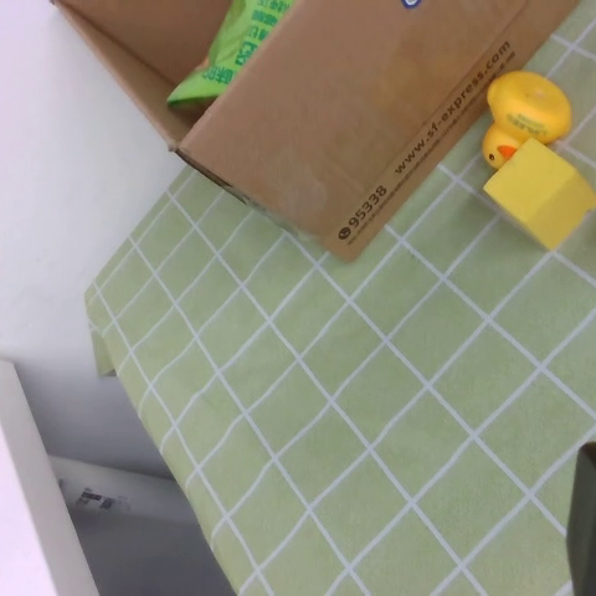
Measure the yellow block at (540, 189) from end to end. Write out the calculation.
Actual span ≈ 5.1 cm
Opposite edges: (509, 158), (576, 226)
Span in the image = √((576 − 509)² + (226 − 158)²) = 95 px
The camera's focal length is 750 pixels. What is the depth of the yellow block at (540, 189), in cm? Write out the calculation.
Distance = focal length × actual span / span in the image = 750 × 5.1 / 95 = 40.3 cm
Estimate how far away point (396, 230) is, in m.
0.469
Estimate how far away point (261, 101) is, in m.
0.360
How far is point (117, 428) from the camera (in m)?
0.776
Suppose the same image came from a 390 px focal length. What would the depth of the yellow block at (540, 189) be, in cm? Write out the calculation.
Distance = focal length × actual span / span in the image = 390 × 5.1 / 95 = 20.9 cm
